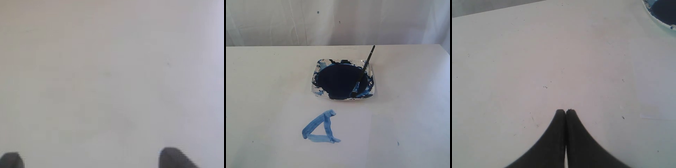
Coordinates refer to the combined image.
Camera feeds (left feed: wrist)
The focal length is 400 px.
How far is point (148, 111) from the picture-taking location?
14.98 inches

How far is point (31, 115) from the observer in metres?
0.371

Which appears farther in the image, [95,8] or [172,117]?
[95,8]

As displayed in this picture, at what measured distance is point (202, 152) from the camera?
1.118 feet

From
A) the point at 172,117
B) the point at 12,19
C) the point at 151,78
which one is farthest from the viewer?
the point at 12,19

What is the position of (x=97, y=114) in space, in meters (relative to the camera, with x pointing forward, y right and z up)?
(0.375, -0.013, -0.028)

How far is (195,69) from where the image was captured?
17.19 inches

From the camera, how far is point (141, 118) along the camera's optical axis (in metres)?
0.372

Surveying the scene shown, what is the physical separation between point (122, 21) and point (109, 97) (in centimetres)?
15.6

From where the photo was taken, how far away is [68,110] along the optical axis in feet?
1.240

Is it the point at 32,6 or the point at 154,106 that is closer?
the point at 154,106

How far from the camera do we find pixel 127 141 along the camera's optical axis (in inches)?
13.70

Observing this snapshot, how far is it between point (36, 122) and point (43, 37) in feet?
0.504

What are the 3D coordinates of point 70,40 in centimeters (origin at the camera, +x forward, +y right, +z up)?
(48.1, -5.0, 5.2)

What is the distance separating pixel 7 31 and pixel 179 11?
0.747ft

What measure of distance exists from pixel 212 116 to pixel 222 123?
1.1cm

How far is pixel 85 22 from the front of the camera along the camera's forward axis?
517mm

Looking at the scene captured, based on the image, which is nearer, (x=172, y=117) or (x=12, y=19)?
(x=172, y=117)

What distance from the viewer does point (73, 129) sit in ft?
1.172

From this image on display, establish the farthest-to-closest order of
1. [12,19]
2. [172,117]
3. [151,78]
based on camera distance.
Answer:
1. [12,19]
2. [151,78]
3. [172,117]

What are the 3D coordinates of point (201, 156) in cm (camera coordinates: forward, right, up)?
(33.7, 7.2, -5.8)

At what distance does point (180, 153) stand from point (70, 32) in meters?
0.226

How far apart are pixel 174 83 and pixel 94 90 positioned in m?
0.082
